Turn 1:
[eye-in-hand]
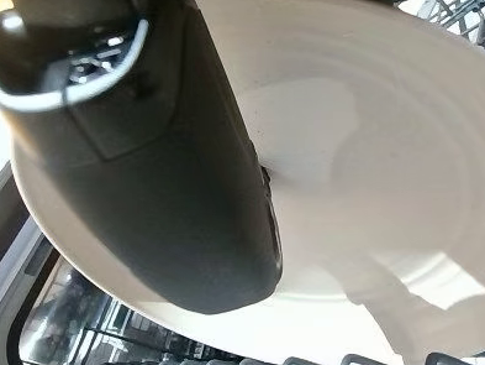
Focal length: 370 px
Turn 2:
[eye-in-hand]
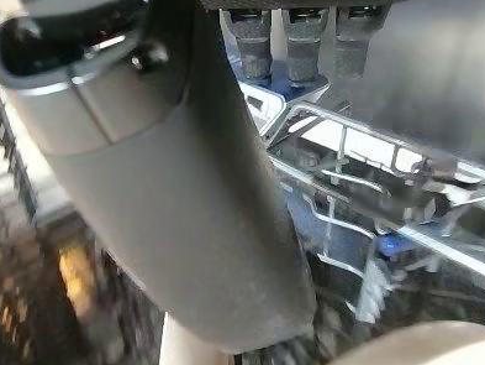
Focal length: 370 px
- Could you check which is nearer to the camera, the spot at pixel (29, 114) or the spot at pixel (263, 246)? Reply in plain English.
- The nearer to the camera, of the spot at pixel (29, 114) and the spot at pixel (263, 246), is the spot at pixel (29, 114).
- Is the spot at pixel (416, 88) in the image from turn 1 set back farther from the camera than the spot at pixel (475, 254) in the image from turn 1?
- no
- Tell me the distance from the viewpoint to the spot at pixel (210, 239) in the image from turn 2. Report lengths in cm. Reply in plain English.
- The depth of the spot at pixel (210, 239) in the image from turn 2 is 6.6 centimeters.
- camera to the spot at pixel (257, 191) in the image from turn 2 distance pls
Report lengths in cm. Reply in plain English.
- The spot at pixel (257, 191) in the image from turn 2 has a depth from the camera of 7.0 centimeters.
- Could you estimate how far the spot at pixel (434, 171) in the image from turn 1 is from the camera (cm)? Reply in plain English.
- The distance from the camera to the spot at pixel (434, 171) in the image from turn 1 is 12.8 centimeters.
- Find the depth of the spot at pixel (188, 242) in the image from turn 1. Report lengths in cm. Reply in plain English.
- Along the camera's viewing axis, the spot at pixel (188, 242) in the image from turn 1 is 7.2 centimeters out.
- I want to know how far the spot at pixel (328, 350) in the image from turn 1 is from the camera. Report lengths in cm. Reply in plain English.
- The spot at pixel (328, 350) in the image from turn 1 appears at a camera distance of 20.2 centimeters.
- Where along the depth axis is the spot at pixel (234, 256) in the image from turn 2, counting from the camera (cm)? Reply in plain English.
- The estimated depth of the spot at pixel (234, 256) in the image from turn 2 from the camera is 7.1 centimeters.
